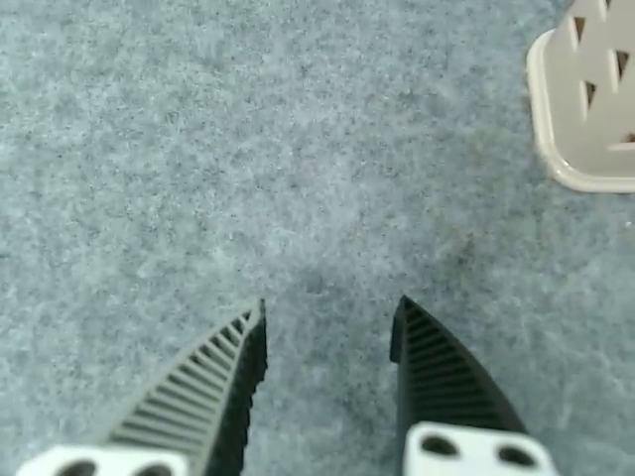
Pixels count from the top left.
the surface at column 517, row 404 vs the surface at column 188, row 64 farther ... the surface at column 188, row 64
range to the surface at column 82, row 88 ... 169mm
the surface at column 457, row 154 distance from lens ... 158mm
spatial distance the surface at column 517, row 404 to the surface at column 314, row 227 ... 85mm
